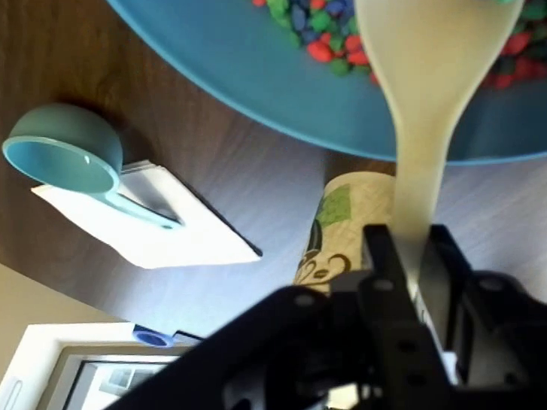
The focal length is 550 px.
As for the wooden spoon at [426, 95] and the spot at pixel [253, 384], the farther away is the wooden spoon at [426, 95].
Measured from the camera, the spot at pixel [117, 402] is 4 inches away.
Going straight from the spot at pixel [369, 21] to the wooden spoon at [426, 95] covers 1 inch.
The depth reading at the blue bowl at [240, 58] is 7 inches.
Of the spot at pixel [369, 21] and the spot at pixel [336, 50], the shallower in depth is the spot at pixel [369, 21].
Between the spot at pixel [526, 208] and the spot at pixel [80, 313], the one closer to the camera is the spot at pixel [526, 208].
